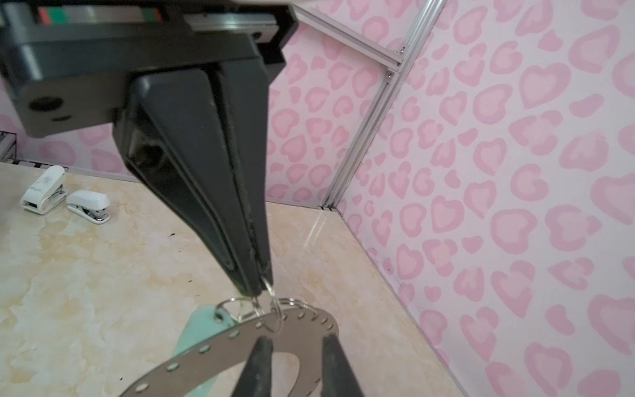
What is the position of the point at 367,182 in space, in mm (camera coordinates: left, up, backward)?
(-132, 42, -821)

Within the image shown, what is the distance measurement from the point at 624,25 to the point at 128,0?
646 millimetres

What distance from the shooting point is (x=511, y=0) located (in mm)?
577

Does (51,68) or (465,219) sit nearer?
(51,68)

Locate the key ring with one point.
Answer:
(199,329)

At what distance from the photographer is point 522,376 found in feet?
1.662

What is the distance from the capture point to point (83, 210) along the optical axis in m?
0.441

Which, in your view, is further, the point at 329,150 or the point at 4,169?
the point at 329,150

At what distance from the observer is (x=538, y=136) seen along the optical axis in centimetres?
52.4

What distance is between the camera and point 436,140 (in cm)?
67.3

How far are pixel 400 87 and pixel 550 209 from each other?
413mm

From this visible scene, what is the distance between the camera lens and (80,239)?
0.413 m

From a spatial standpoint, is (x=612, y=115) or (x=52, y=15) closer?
(x=52, y=15)

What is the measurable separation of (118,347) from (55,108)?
35.1 cm

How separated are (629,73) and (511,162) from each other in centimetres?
17.8

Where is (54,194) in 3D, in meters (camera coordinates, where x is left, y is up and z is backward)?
(0.404, 0.005, -0.433)

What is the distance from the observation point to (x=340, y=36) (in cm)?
63.3

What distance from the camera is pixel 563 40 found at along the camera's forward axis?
0.509 metres
